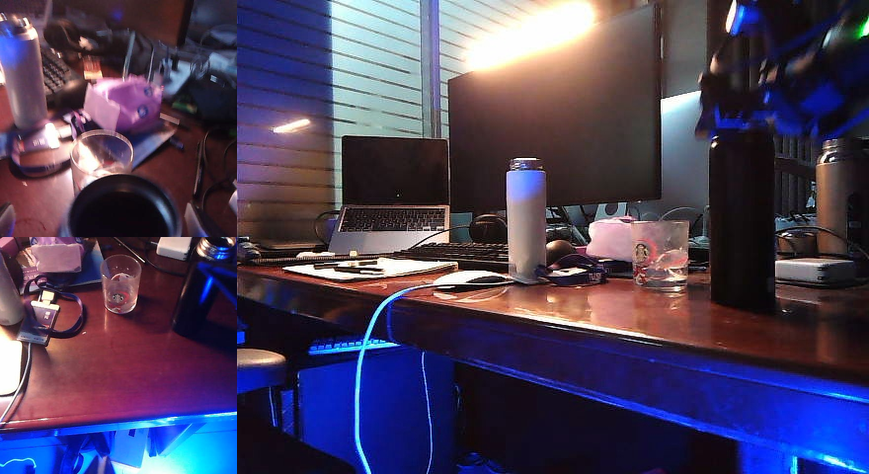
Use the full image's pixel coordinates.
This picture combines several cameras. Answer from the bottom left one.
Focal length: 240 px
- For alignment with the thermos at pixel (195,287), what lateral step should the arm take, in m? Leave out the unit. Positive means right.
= 0.123
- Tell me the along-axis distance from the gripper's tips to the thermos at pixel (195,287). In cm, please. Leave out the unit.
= 34.7
